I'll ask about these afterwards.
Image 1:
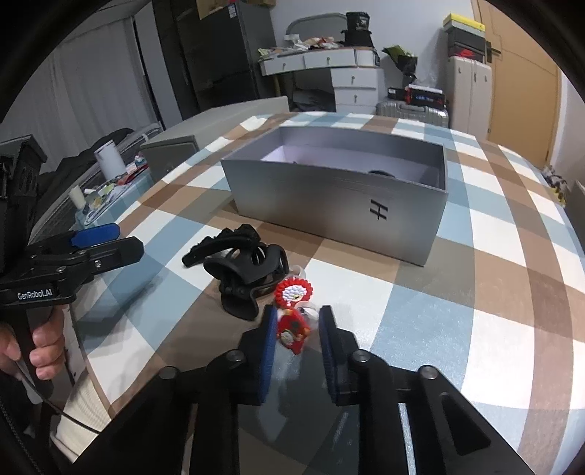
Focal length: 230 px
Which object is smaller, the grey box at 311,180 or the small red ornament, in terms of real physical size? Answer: the small red ornament
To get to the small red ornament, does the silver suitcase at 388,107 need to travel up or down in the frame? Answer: down
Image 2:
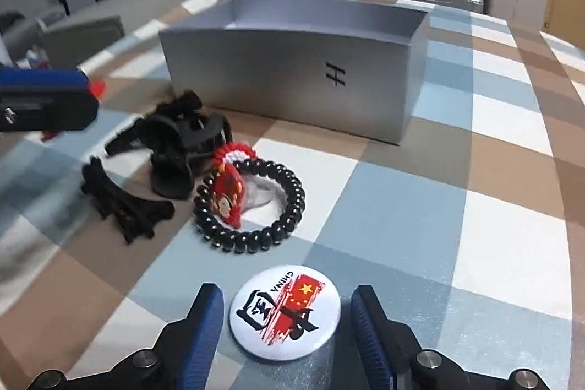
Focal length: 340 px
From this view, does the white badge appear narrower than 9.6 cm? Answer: yes
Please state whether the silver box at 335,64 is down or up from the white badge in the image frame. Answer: up
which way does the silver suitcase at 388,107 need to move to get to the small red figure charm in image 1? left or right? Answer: left
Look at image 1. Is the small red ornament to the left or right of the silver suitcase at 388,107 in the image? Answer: left
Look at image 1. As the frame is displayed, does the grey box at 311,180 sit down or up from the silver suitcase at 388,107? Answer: down
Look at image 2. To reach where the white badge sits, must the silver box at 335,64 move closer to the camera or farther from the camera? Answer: closer
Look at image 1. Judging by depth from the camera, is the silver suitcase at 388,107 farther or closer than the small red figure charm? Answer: farther
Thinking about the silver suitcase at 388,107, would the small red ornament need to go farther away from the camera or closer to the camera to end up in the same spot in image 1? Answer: farther
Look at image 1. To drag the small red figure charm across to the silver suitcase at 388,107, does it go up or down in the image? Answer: up
